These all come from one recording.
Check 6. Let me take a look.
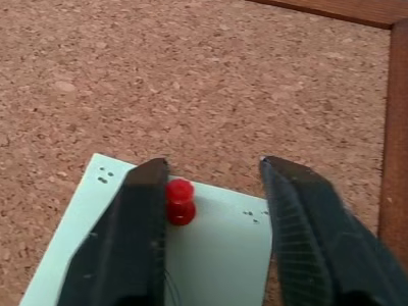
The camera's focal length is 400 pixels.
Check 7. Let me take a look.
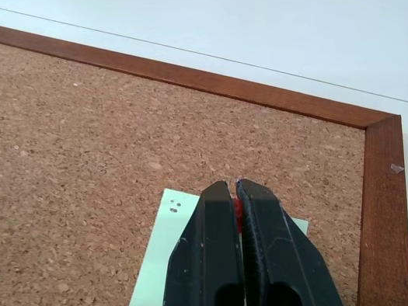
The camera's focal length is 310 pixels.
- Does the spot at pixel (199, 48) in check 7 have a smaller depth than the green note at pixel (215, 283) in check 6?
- No.
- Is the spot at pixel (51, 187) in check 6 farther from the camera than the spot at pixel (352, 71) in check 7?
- No.
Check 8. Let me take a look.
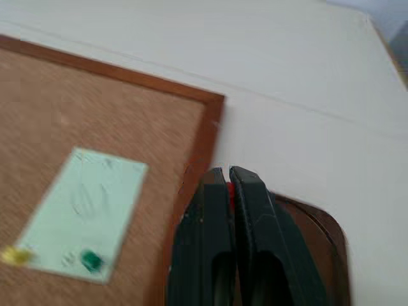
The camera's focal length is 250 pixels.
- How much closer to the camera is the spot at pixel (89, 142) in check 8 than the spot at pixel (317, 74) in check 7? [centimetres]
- 4.5 centimeters.
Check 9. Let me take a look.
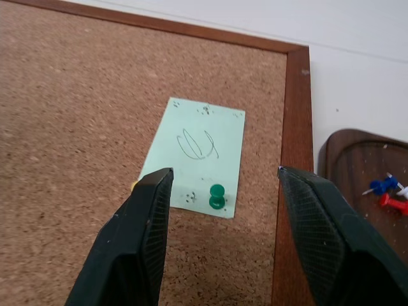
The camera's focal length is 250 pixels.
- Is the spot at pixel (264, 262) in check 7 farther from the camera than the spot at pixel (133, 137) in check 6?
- No.
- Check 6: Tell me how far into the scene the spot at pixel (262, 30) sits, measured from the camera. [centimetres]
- 14.2 centimeters.
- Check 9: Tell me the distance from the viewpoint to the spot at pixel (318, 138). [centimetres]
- 17.2 centimeters.
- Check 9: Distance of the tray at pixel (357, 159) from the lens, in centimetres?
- 15.0 centimeters.
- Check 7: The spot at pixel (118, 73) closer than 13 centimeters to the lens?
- No.
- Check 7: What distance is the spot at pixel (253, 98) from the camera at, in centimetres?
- 18.1 centimeters.
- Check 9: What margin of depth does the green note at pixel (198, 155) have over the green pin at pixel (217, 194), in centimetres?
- 2.0 centimeters.
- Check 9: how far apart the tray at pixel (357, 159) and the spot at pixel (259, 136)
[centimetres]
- 6.1 centimeters.
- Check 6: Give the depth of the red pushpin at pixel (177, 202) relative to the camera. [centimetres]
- 9.1 centimeters.
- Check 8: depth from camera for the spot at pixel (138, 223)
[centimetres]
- 14.7 centimeters.
